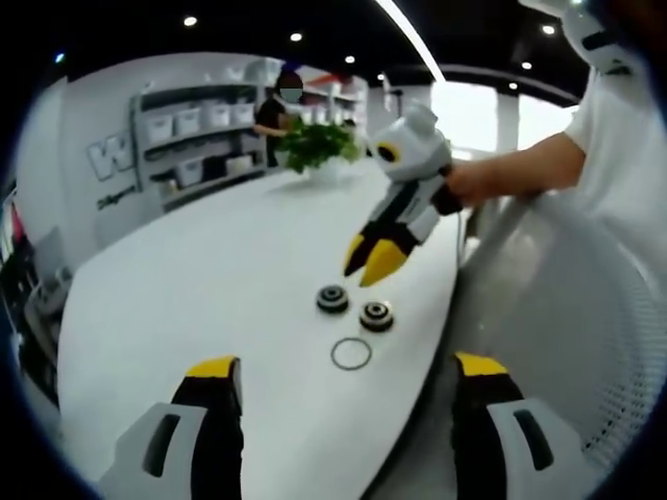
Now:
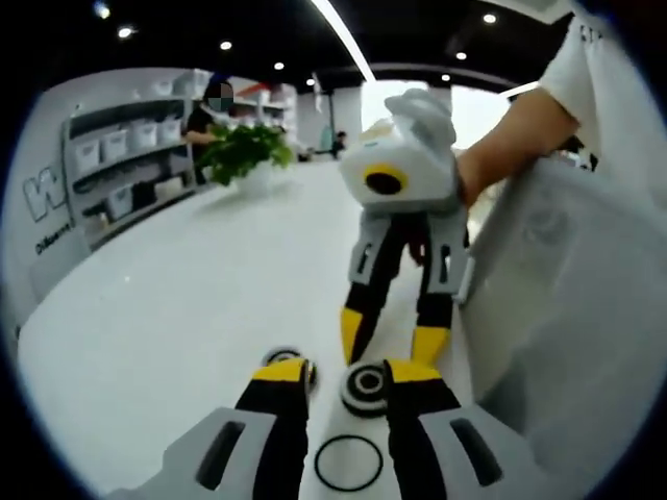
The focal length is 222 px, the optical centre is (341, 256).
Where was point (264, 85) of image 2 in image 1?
[335, 77]
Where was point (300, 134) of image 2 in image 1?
[369, 128]
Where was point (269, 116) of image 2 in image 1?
[340, 106]
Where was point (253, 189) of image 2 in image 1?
[323, 178]
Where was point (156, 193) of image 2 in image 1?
[227, 168]
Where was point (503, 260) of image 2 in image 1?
[495, 260]
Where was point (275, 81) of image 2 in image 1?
[346, 74]
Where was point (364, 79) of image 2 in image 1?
[434, 79]
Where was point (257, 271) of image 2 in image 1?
[322, 242]
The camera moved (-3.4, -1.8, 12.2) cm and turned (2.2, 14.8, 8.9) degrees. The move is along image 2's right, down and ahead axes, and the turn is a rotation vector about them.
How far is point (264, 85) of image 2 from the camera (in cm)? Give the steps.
Same point in image 1: (335, 77)
Lens distortion: too large to triangulate
Depth by eye ~ 289.2 cm
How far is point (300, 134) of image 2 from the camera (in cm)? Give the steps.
Same point in image 1: (369, 128)
Lens distortion: too large to triangulate
Depth by eye ~ 463.0 cm
